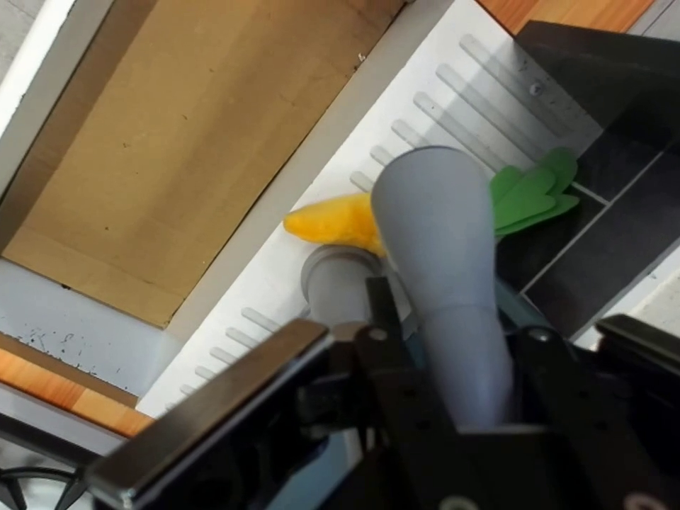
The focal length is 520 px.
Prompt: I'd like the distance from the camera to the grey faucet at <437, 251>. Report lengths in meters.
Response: 0.154 meters

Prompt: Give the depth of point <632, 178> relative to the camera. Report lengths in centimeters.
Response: 26.7 centimeters

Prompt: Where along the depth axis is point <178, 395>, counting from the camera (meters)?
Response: 0.343 meters

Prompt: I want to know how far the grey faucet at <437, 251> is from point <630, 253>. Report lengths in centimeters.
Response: 14.0 centimeters

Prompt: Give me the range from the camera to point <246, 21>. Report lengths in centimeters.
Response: 34.0 centimeters

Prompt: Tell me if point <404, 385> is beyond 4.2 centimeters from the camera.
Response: Yes

